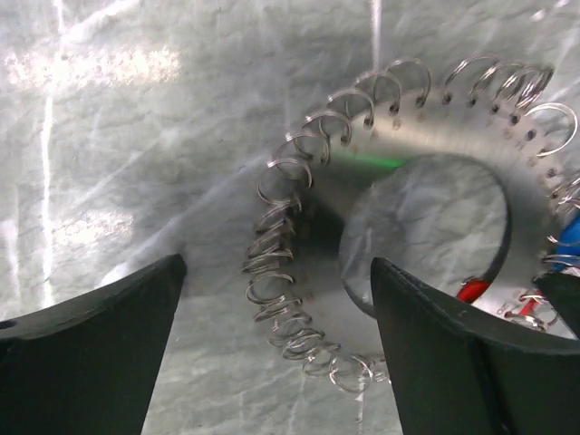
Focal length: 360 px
### I need to know which of pixel (x=69, y=379) and pixel (x=201, y=89) is farther from the camera.
(a) pixel (x=69, y=379)
(b) pixel (x=201, y=89)
(b) pixel (x=201, y=89)

### How far apart, point to point, are pixel (x=358, y=151) and pixel (x=72, y=150)?
(a) 17.3 cm
(b) 11.1 cm
(b) 11.1 cm

### How far is pixel (x=201, y=89) away from pixel (x=441, y=236)?
(a) 59.8 cm
(b) 12.7 cm
(c) 27.6 cm
(b) 12.7 cm

### How far does the camera sit from pixel (x=362, y=295)?
(a) 53.0 cm
(b) 30.5 cm
(c) 17.5 cm
(d) 92.1 cm
(c) 17.5 cm

